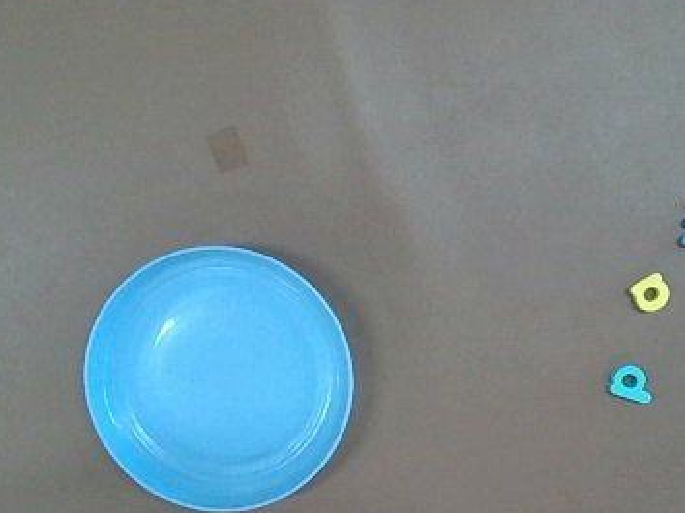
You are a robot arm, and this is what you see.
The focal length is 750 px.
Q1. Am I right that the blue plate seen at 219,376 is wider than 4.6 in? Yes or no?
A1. Yes

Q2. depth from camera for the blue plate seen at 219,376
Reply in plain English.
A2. The distance between the lens and the blue plate seen at 219,376 is 22.4 in.

